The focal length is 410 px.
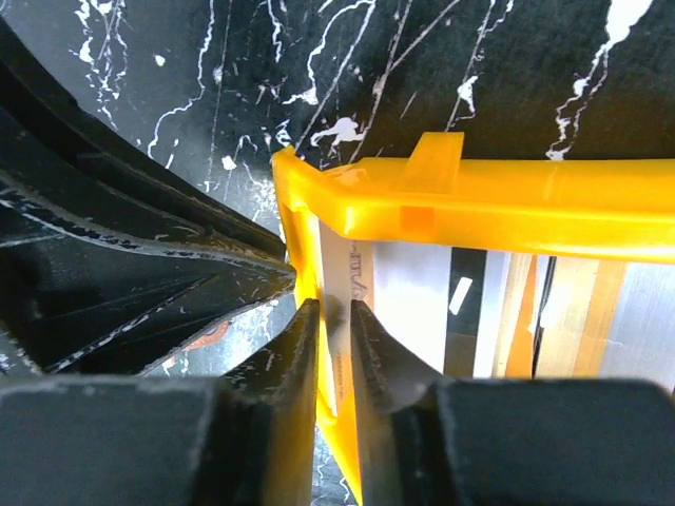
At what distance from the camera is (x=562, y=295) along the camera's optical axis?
137 mm

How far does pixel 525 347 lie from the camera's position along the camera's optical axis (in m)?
0.149

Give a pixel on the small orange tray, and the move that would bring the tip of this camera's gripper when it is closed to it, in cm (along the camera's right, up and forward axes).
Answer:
(496, 200), offset (3.3, 3.1, -6.7)

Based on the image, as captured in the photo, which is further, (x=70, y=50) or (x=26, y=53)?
(x=70, y=50)

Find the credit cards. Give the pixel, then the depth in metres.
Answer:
(401, 285), 0.161 metres

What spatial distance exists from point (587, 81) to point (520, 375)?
0.342 ft

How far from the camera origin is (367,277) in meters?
0.156

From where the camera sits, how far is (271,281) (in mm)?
136

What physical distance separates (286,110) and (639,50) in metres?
0.119

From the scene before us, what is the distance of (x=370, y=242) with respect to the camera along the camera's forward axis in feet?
0.499

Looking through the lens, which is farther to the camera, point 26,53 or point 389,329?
point 389,329

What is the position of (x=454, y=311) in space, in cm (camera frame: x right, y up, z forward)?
(4.2, -2.0, 15.3)

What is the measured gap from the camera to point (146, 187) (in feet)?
0.376

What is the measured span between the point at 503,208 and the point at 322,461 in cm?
23.8

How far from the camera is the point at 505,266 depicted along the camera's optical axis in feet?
0.448

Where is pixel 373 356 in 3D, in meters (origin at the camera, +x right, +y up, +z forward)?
(0.007, -0.022, 0.092)

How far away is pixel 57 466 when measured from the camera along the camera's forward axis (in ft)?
0.099

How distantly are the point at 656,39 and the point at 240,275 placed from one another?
0.143 m

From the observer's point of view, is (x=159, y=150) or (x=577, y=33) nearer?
(x=577, y=33)
